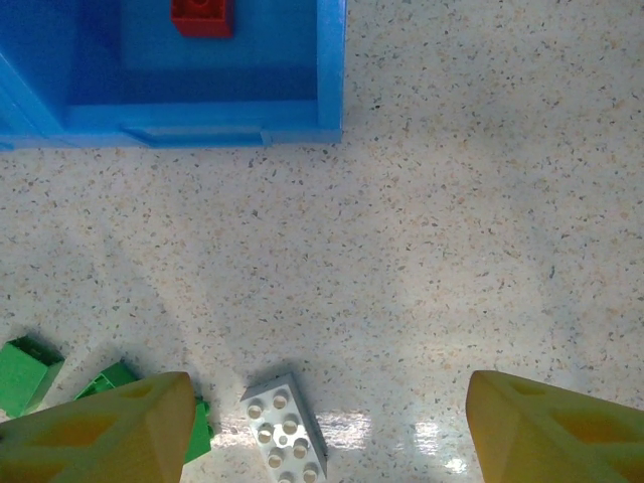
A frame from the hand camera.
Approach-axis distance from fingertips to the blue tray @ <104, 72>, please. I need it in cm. 17.4 centimetres.
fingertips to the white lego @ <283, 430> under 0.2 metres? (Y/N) Y.
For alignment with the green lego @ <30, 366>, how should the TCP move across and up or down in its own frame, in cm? Left: 18.3 centimetres, then down: 10.2 centimetres.
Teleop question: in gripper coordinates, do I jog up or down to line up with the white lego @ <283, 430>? Down.
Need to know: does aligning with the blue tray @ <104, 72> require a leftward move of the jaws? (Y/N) Y.
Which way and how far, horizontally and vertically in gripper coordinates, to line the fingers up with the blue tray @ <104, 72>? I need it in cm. Left: 12.7 centimetres, then up: 6.2 centimetres.
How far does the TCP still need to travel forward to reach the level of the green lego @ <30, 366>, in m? 0.114 metres.
